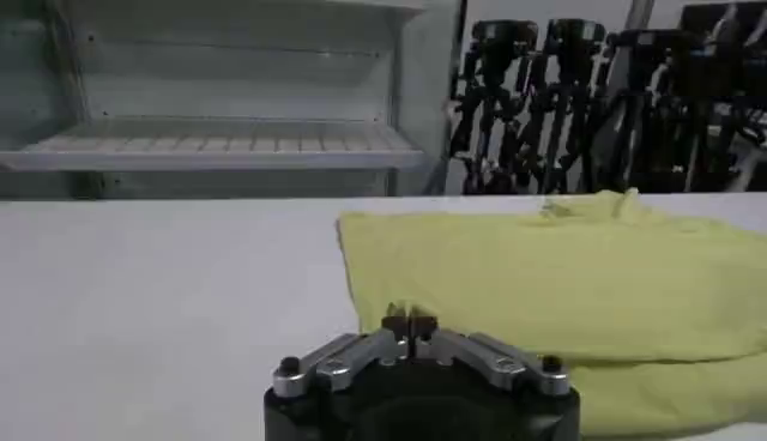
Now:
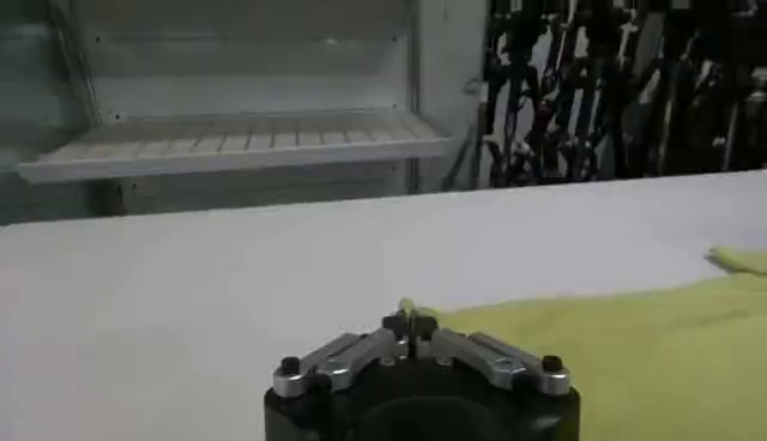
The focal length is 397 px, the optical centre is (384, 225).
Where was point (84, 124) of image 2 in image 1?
[71, 118]
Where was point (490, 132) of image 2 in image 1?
[466, 149]
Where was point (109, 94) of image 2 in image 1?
[99, 91]
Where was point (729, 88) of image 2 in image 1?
[688, 120]
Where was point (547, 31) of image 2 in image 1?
[518, 57]
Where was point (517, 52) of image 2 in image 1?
[489, 75]
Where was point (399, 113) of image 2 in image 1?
[379, 126]
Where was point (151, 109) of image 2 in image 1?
[139, 108]
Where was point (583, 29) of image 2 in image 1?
[554, 57]
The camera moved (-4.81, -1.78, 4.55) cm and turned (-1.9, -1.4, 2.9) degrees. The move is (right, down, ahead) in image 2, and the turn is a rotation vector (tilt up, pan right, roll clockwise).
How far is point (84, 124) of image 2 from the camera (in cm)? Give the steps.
In image 1: (71, 118)
Lens distortion: small
Without the rotation = (71, 118) rotated by (1.9, 1.4, -2.9) degrees = (79, 122)
Shift in x = 79 - 84 = -5 px, too small to triangulate
Depth ~ 105.0 cm
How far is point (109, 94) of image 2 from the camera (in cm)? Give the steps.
In image 1: (99, 91)
Lens distortion: small
Without the rotation = (99, 91) rotated by (1.9, 1.4, -2.9) degrees = (104, 93)
Shift in x = 104 - 109 = -5 px, too small to triangulate
Depth ~ 106.6 cm
